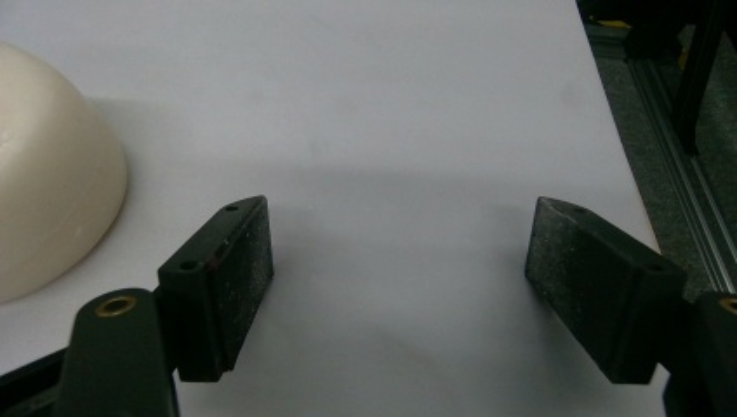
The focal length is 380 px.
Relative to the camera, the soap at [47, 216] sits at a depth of 85 mm.
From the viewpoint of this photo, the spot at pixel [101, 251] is 106 mm away.
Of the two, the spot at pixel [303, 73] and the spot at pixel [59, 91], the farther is the spot at pixel [303, 73].
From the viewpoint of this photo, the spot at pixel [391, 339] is 97 mm away.
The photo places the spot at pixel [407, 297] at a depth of 102 mm.
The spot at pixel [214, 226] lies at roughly 75 mm from the camera.
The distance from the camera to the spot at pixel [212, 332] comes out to 65 mm.
